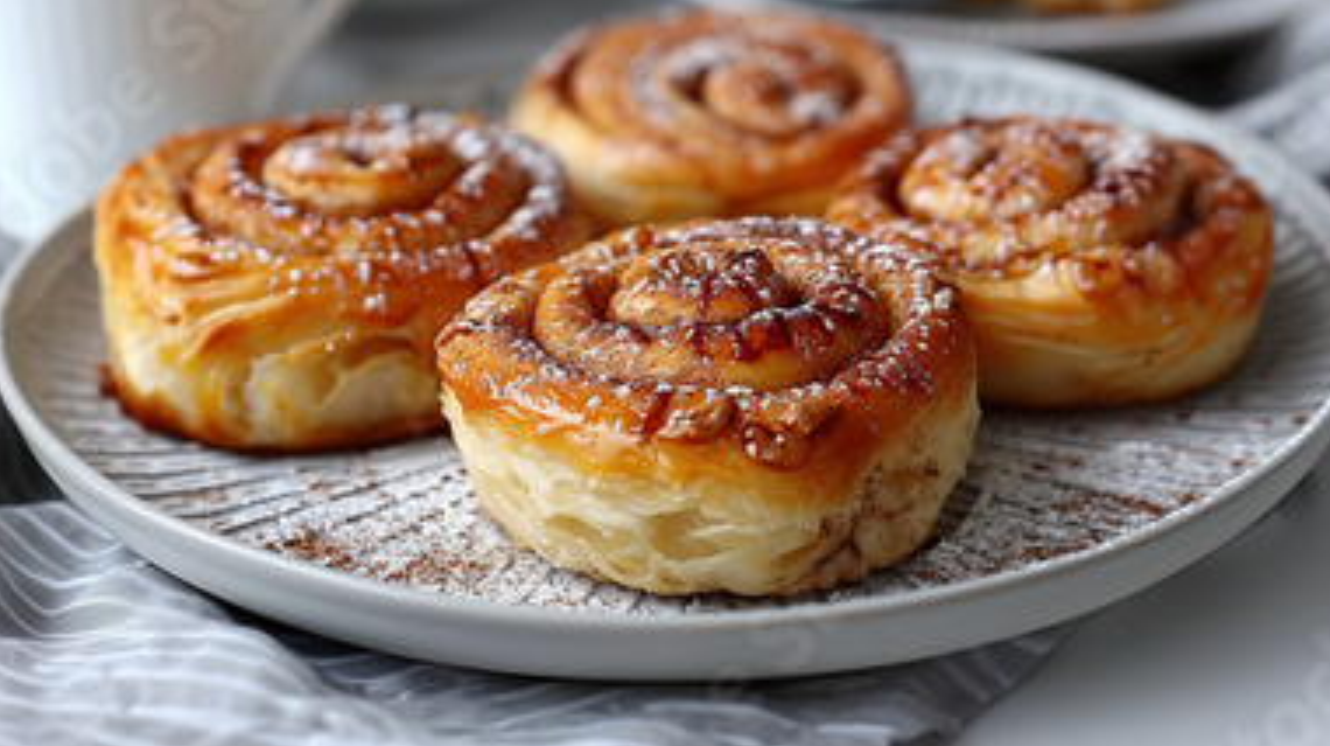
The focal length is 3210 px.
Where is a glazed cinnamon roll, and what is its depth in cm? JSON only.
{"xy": [719, 408], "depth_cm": 53.8}
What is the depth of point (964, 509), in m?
0.572
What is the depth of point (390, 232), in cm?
60.8
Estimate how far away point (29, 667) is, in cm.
54.3
